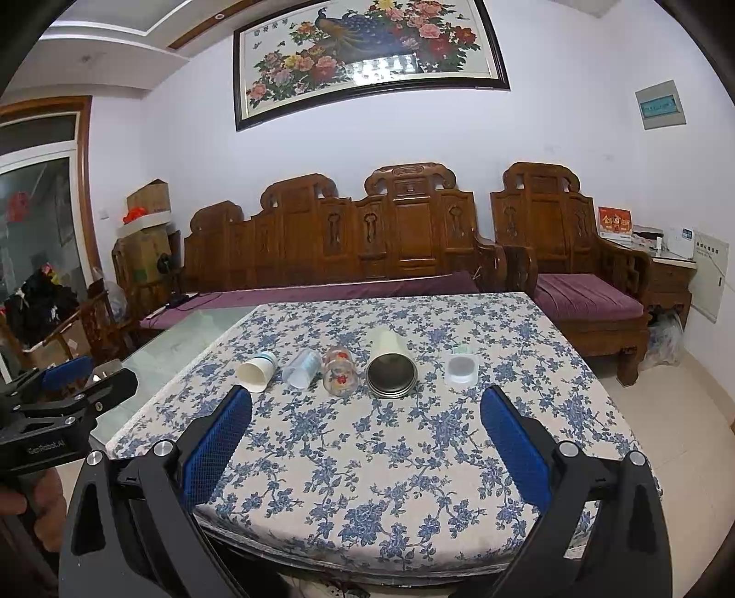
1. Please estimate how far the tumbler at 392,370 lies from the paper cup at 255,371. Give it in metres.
Around 0.273 m
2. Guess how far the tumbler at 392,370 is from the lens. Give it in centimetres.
Around 50.5 cm
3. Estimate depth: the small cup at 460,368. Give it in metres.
Around 0.490 m
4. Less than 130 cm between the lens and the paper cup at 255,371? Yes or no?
Yes
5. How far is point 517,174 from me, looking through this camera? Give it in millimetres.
Around 1326 mm
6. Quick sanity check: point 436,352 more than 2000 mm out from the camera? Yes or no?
No
